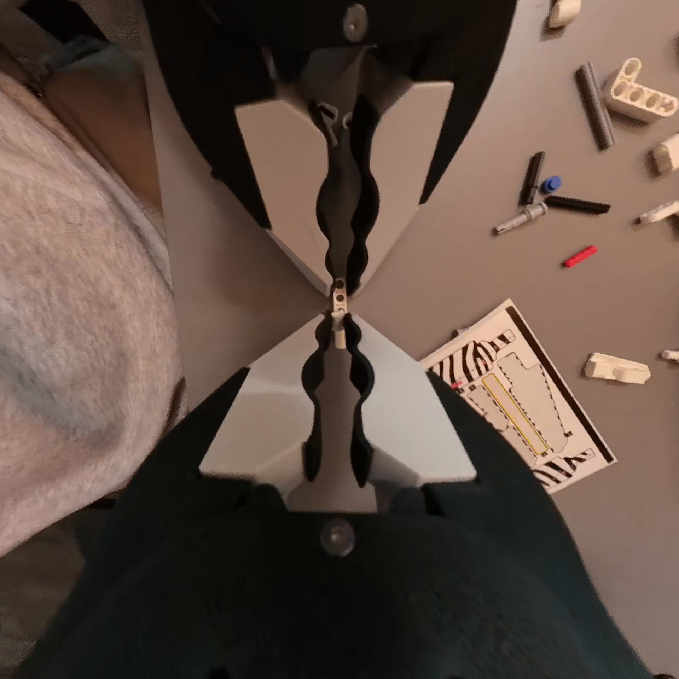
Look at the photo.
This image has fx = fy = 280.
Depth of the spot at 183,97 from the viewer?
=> 2.9 in
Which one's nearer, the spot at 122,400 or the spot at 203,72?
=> The spot at 203,72
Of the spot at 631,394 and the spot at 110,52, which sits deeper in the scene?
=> The spot at 110,52
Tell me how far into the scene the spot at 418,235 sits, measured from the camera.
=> 6.3 in
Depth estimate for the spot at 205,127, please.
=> 3.1 in
